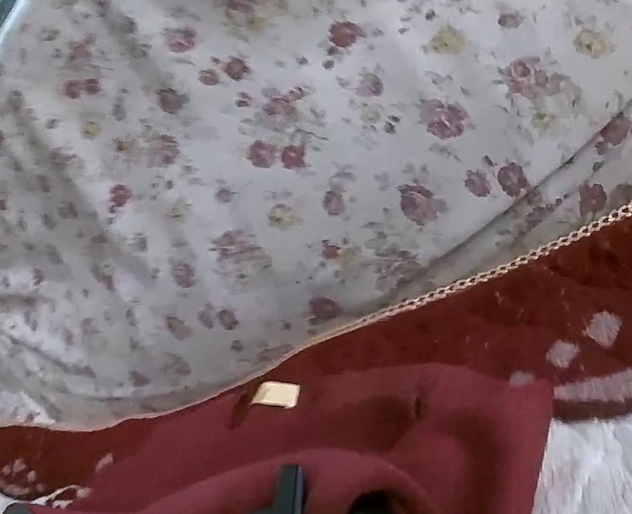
Is a small tan tag visible?
=> yes
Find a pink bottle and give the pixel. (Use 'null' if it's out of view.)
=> null
